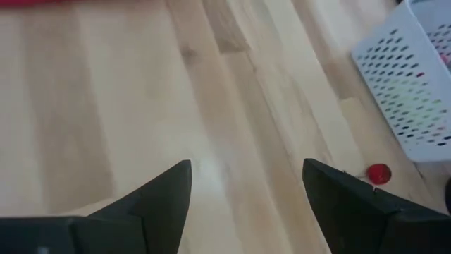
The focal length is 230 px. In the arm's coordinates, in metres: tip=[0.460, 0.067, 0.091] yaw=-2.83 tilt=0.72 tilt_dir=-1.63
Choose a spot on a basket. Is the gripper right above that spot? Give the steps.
Basket: at (416, 85)
Going straight down, the gripper lands at: (203, 182)
Error right in the picture: about 0.230 m
Error up in the picture: about 0.108 m
Picture right, in the arm's axes = (cos(yaw), sin(yaw)) = (cos(-2.83), sin(-2.83)) = (-0.952, -0.307)
Picture up, in the arm's axes = (-sin(yaw), cos(yaw)) = (0.307, -0.952)
Move = error right * picture right + error up * picture up = 0.230 * (-0.952, -0.307) + 0.108 * (0.307, -0.952) = (-0.186, -0.173) m
New position = tip + move = (0.460, 0.067) + (-0.186, -0.173) = (0.274, -0.106) m
Distance to move = sqrt((-0.186)^2 + (-0.173)^2) = 0.254 m
Lined up (within 0.02 m)? 0.254 >= 0.02, so no
